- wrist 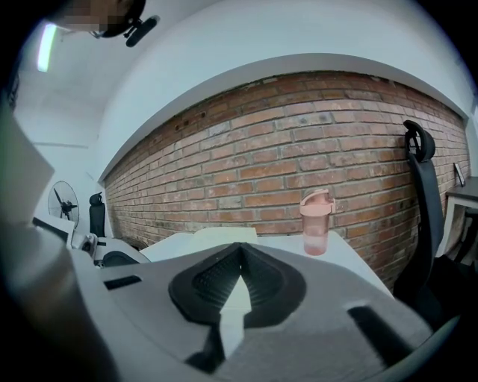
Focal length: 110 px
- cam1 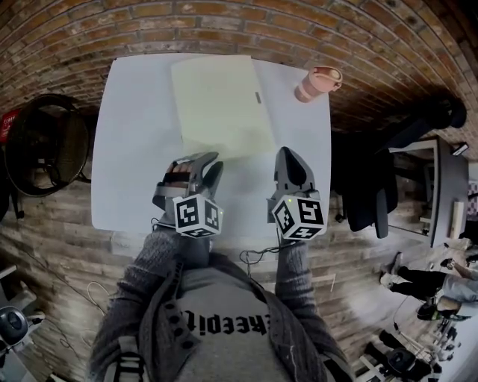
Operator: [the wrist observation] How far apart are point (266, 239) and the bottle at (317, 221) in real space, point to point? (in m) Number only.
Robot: 0.227
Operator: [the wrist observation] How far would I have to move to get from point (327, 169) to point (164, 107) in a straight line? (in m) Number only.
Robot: 0.795
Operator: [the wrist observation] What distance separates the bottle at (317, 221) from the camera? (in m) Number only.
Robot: 0.258
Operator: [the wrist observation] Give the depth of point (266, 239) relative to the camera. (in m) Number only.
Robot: 0.422
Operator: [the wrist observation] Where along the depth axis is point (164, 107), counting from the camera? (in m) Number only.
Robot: 0.432
